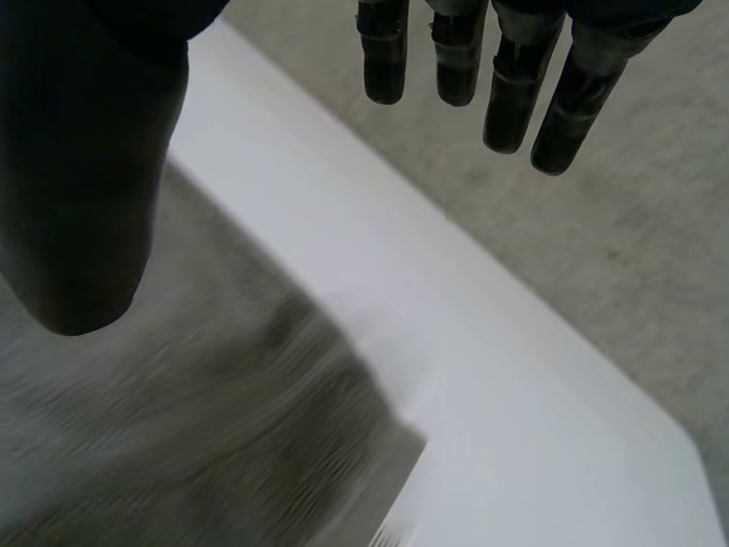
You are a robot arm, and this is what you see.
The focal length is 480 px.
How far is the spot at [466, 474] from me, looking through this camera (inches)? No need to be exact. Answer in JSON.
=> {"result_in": 13}
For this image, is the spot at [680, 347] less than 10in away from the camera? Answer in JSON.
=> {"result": false}
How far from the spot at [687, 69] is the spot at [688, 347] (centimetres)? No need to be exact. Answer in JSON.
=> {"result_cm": 33}
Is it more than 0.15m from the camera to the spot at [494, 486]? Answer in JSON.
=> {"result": true}
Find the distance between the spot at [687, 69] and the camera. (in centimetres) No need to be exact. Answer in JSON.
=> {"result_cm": 53}
